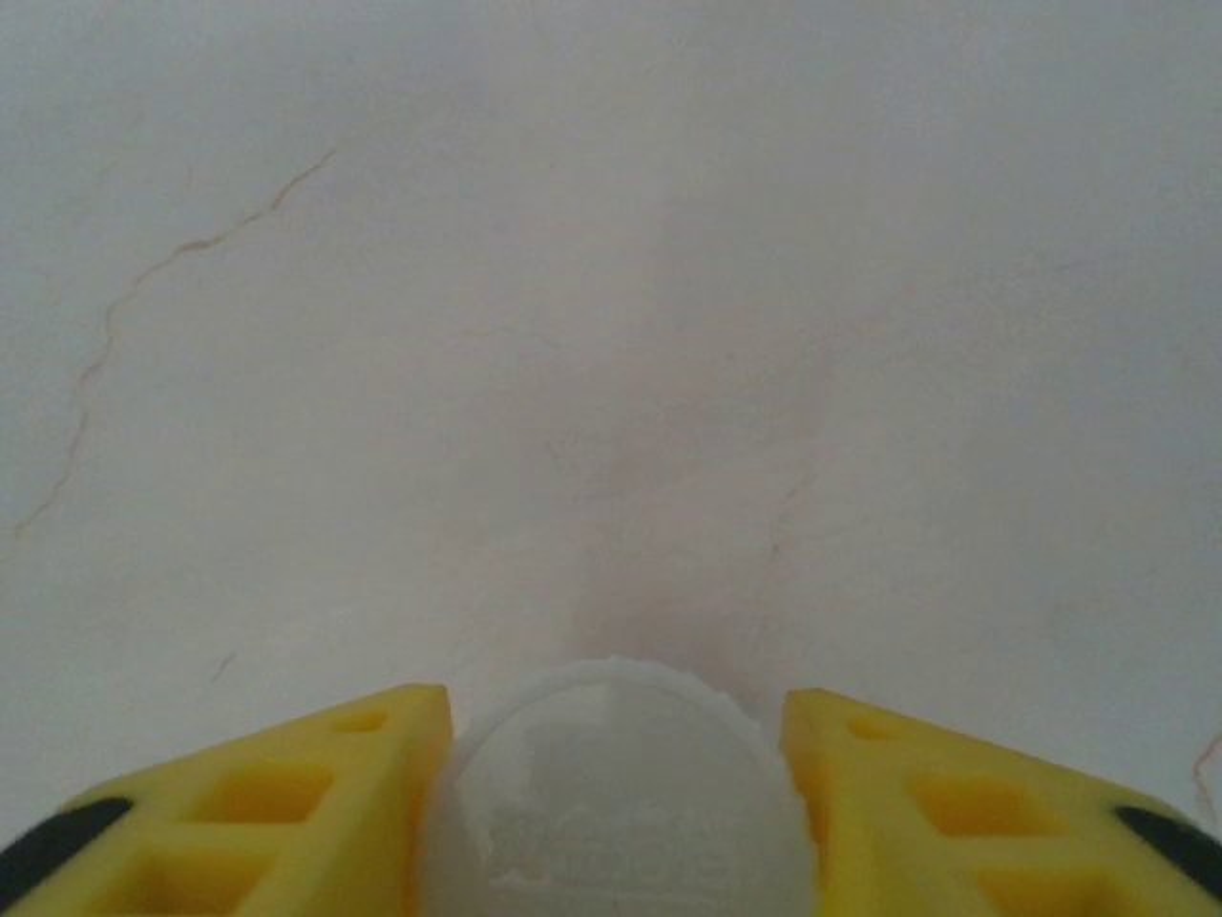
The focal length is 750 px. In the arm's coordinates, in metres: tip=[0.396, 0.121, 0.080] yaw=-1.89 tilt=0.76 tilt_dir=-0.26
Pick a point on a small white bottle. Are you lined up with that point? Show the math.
Small white bottle: at (611, 793)
Where the gripper would land, going straight down: (617, 726)
Error right in the image: about 0.000 m
Error up in the image: about -0.006 m
Image right, in the arm's axes = (cos(yaw), sin(yaw)) = (cos(-1.89), sin(-1.89)) = (-0.314, -0.949)
Image up, in the arm's axes = (-sin(yaw), cos(yaw)) = (0.949, -0.314)
Move = error right * image right + error up * image up = 0.000 * (-0.314, -0.949) + (-0.006) * (0.949, -0.314) = (-0.006, 0.002) m
Target = tip + move = (0.396, 0.121) + (-0.006, 0.002) = (0.390, 0.123) m
Distance to move = sqrt((-0.006)^2 + 0.002^2) = 0.006 m
Lined up (within 0.02 m)? 0.006 < 0.02, so yes
